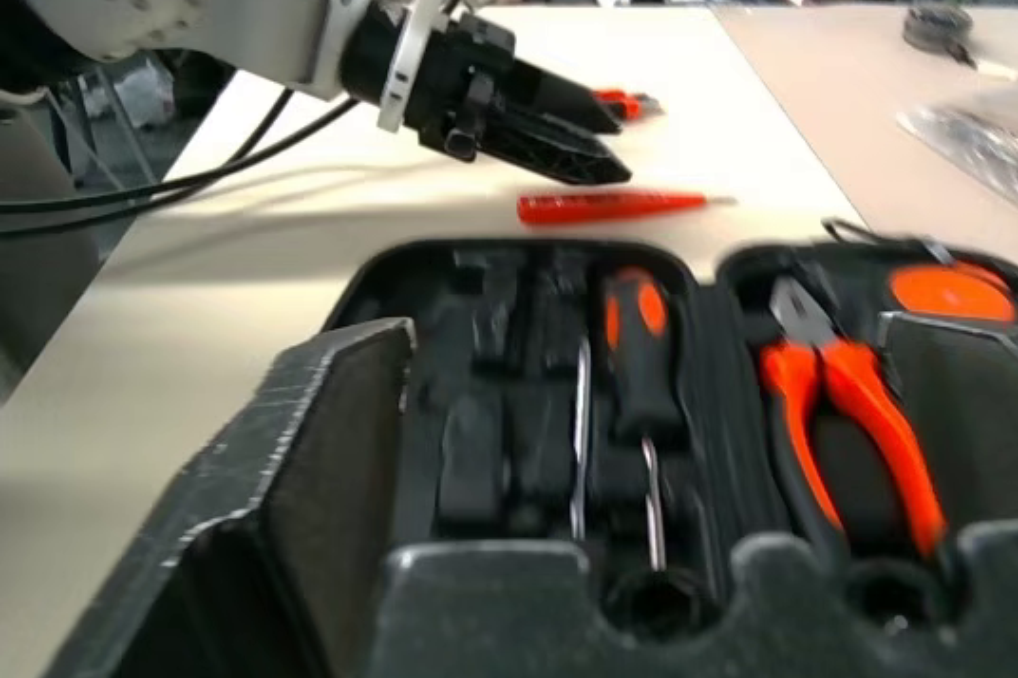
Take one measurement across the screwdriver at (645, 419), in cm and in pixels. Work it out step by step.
True span ≈ 2.2 cm
Endpoints: (617, 422), (680, 416)
Apparent span = √((680 - 617)² + (422 - 416)²) = 63 px
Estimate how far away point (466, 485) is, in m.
0.241
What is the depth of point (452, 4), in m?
0.334
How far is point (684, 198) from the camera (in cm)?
42.4
